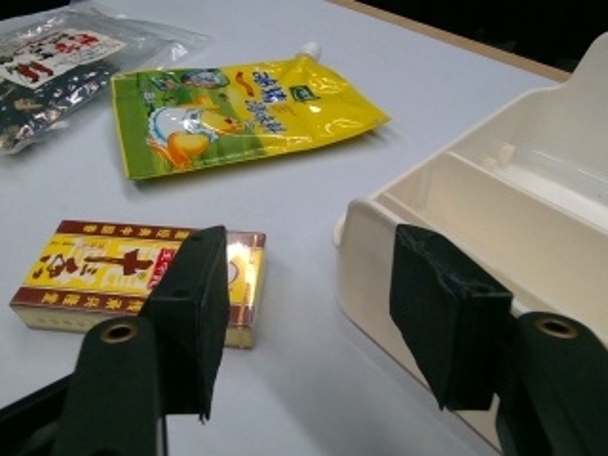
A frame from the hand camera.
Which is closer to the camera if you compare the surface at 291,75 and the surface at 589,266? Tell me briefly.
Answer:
The surface at 589,266.
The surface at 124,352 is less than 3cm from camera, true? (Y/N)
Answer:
N.
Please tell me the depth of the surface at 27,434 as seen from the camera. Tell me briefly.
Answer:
About 5.9cm.
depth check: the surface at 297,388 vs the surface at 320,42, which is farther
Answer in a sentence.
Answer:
The surface at 320,42 sits farther back.
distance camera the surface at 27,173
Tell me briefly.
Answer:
Somewhere near 29.1cm.
